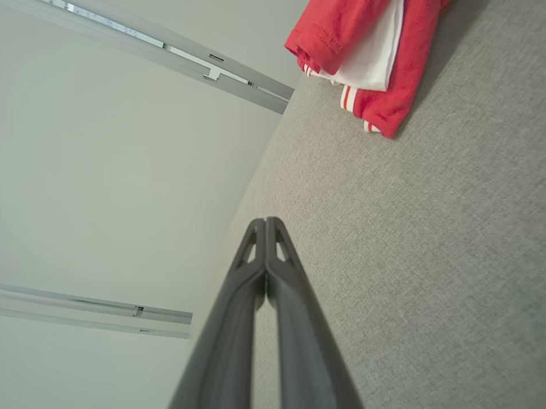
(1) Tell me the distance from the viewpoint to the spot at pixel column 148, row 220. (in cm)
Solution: 92.4 cm
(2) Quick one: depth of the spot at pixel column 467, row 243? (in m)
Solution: 0.155 m
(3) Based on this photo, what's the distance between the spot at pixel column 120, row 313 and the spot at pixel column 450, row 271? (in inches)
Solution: 51.1 in
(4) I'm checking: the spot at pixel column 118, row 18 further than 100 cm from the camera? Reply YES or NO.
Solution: NO
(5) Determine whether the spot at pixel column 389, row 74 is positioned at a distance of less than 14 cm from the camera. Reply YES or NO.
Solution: NO
